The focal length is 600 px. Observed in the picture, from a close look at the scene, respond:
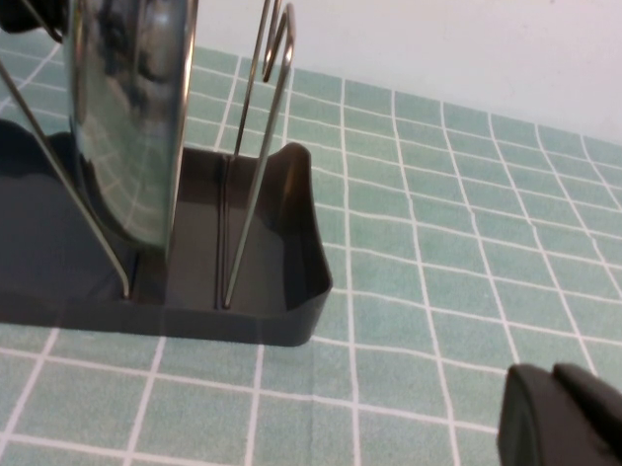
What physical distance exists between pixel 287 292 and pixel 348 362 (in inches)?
2.94

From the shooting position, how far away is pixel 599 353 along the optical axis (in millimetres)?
497

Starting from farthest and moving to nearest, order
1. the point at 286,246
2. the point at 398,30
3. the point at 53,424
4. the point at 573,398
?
1. the point at 398,30
2. the point at 286,246
3. the point at 53,424
4. the point at 573,398

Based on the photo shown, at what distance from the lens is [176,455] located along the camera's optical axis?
34.0cm

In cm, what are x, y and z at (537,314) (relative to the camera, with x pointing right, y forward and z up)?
(19.4, 51.5, -7.0)

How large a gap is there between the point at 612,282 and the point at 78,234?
48.4 cm

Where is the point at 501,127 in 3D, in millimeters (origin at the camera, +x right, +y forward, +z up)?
(238, 759, 132)

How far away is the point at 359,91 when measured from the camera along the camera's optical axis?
28.61 inches

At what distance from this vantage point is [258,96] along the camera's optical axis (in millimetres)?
679

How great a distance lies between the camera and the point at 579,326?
0.516 m

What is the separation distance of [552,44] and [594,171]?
16.1 cm

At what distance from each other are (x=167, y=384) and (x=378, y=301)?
0.181 metres

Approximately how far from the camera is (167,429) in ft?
1.146

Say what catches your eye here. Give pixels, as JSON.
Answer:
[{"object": "lid", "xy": [133, 124]}]

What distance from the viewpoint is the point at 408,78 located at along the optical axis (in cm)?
76.3

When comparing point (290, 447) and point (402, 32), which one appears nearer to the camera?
point (290, 447)

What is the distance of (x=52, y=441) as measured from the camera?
0.328 meters
